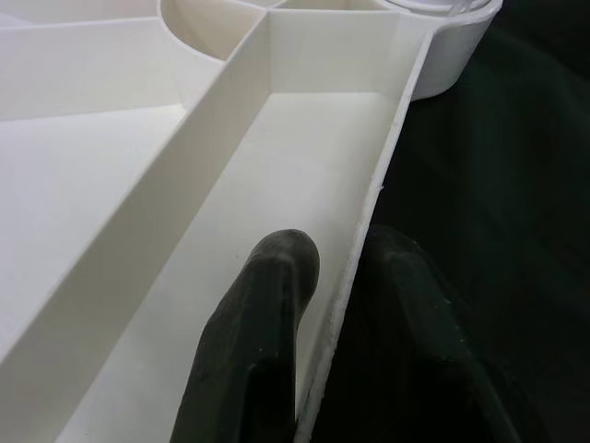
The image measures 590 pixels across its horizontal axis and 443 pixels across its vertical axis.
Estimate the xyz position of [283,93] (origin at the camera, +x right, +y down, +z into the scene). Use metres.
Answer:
(-0.007, -0.062, 0.185)

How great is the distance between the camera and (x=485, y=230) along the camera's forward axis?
0.457 feet

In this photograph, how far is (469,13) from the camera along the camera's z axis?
156mm

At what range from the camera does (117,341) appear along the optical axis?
120 mm

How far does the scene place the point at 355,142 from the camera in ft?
0.527

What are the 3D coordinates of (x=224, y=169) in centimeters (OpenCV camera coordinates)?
(-3.3, -2.3, 16.9)

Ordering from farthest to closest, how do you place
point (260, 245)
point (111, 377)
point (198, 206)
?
point (198, 206)
point (111, 377)
point (260, 245)

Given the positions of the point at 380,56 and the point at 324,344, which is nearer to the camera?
the point at 324,344

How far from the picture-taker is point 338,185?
5.84 inches

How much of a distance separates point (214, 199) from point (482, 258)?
10.8 cm

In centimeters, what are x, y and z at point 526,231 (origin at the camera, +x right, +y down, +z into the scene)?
(8.5, 0.4, 13.8)

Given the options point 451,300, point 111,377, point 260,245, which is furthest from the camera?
point 111,377

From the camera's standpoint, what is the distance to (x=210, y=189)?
0.163 meters

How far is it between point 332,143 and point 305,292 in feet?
0.335

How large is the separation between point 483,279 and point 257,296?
0.094 meters

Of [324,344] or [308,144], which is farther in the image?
[308,144]

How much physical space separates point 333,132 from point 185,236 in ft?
0.254

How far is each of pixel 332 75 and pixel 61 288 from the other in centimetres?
13.8

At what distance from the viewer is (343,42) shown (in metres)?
0.164

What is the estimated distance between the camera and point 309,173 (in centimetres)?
16.1

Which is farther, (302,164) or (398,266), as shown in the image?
(302,164)

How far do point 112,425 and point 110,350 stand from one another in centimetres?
2.3

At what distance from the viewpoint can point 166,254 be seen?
136 mm
